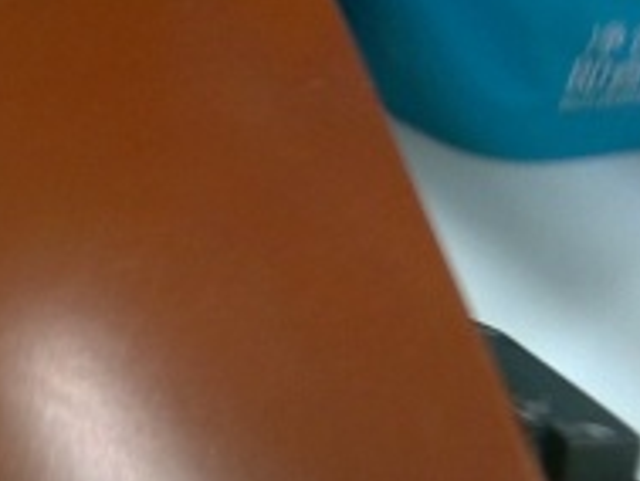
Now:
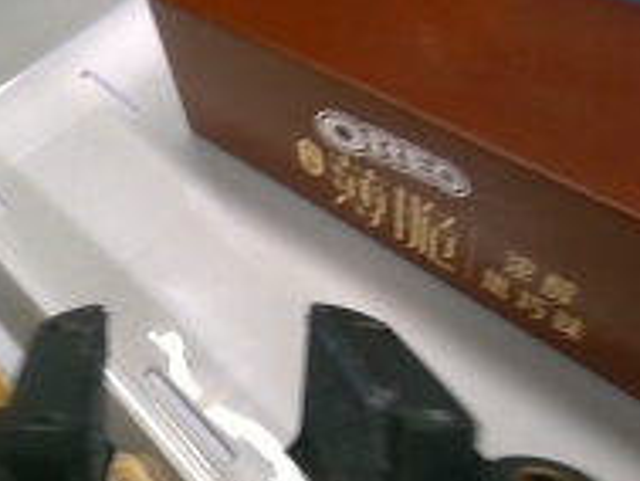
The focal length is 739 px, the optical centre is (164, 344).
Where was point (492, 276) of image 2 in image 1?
hidden
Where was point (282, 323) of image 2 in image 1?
hidden
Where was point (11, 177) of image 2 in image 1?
out of view
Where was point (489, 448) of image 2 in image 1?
out of view
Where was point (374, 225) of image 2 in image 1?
hidden
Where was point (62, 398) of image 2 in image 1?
on the gripper
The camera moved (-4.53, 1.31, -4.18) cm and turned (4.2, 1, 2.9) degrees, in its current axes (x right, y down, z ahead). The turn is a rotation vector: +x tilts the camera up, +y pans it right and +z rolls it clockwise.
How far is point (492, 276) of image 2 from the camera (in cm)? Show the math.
Same point in image 1: hidden, so can't triangulate
Estimated depth ~ 17.0 cm
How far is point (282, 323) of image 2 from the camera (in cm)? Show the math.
Same point in image 1: hidden, so can't triangulate
Estimated depth ~ 19.6 cm
